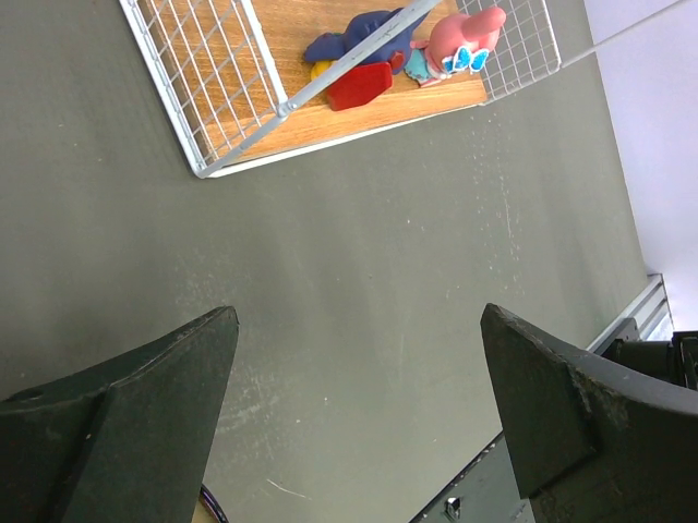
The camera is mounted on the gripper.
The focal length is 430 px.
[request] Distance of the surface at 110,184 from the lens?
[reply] I'd estimate 18.5 centimeters.
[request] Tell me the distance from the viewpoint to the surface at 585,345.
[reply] I'd estimate 50.1 centimeters.
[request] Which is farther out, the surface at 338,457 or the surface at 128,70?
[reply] The surface at 338,457 is further away.
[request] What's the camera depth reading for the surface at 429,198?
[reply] Roughly 33.8 centimeters.
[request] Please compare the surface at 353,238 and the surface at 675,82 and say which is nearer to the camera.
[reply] Going with the surface at 353,238.
